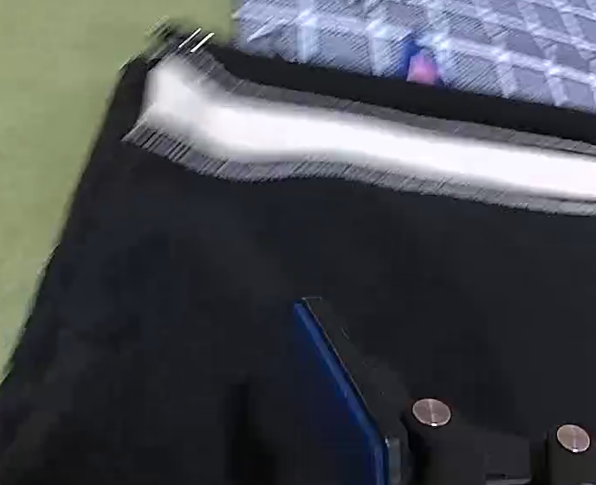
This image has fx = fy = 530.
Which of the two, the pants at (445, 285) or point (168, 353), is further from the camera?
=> pants at (445, 285)
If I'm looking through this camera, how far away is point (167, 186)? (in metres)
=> 0.20
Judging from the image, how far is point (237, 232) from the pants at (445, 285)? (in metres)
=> 0.08
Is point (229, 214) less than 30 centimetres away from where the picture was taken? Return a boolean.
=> true
